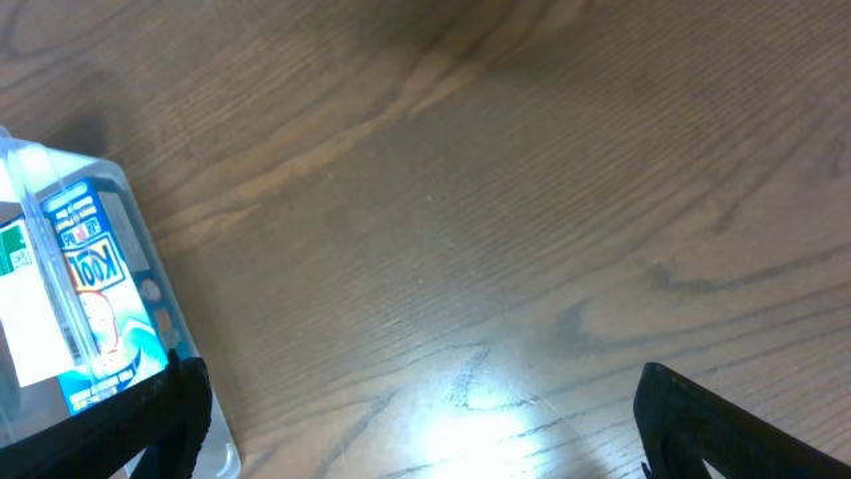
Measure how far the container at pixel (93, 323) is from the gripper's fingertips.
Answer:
360 millimeters
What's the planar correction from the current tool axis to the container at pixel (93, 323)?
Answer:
263 millimeters left and 133 millimeters down
